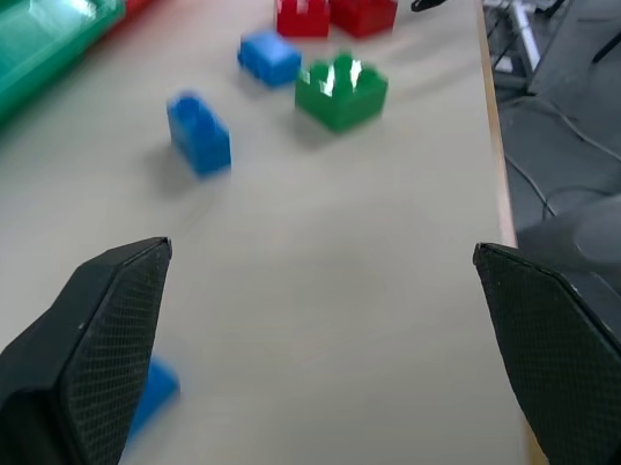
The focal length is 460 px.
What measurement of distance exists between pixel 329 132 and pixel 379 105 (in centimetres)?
3.0

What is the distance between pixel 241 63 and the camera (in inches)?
10.23

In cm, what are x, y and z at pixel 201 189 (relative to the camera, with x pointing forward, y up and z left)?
(19.3, 1.9, 4.6)

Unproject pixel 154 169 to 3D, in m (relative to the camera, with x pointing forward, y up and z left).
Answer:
(0.200, 0.028, 0.069)

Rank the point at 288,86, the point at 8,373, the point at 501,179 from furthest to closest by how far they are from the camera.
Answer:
the point at 288,86
the point at 501,179
the point at 8,373

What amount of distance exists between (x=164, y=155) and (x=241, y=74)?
8.0cm

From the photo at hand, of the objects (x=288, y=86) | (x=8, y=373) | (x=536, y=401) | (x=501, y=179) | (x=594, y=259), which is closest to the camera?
(x=8, y=373)

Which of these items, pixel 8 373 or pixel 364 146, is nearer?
pixel 8 373

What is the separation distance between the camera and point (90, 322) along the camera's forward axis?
0.206 feet

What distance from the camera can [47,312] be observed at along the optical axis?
0.065m

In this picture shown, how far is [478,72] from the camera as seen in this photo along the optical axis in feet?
0.879

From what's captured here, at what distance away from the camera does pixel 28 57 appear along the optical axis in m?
0.193

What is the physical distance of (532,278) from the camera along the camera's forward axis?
8.0cm

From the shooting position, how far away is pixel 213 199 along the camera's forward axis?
18.9cm

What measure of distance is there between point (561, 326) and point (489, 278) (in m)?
0.025

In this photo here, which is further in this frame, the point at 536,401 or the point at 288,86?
the point at 288,86

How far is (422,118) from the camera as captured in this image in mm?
235

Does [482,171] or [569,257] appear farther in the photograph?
[569,257]

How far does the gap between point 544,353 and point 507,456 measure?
0.185 feet

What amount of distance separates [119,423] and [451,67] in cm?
26.2

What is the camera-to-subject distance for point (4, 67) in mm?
185

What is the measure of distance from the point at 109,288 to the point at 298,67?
8.22 inches

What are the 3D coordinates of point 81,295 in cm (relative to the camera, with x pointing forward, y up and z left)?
(6.7, -1.0, 3.5)
